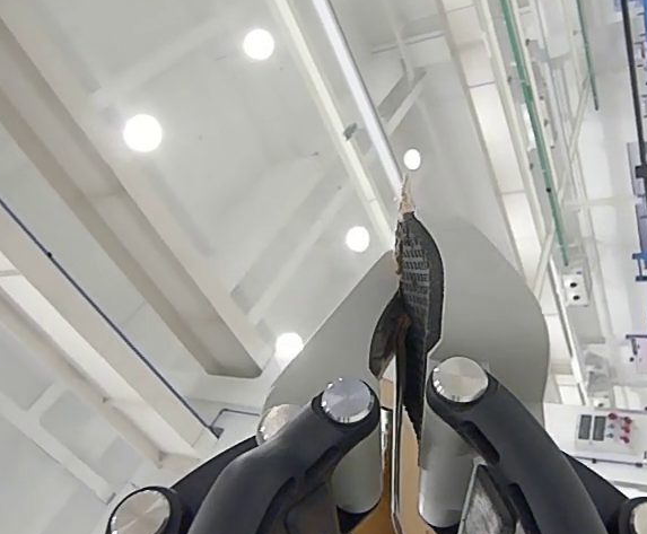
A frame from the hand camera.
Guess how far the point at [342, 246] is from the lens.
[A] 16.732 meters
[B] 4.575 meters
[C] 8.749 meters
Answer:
B
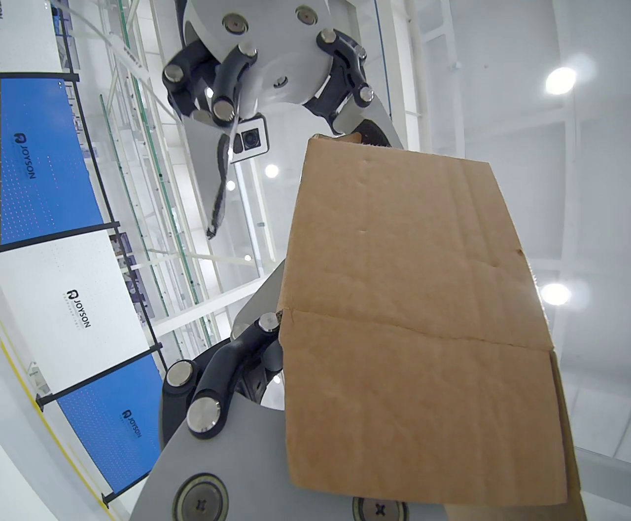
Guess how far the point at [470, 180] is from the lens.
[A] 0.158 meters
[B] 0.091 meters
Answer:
B
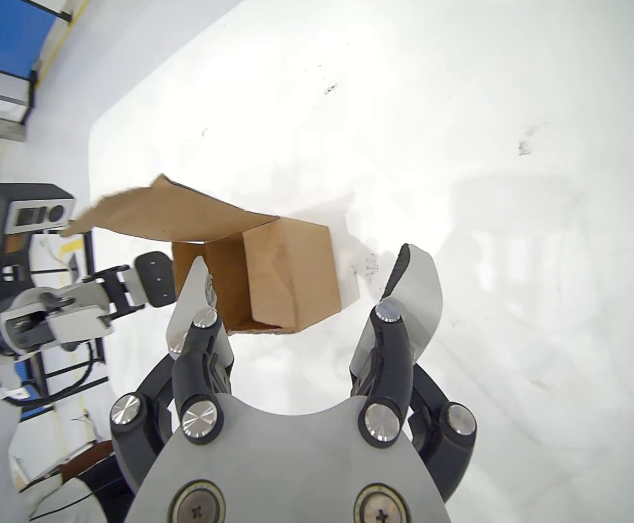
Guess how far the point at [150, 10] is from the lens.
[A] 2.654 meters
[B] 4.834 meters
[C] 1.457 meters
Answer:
C
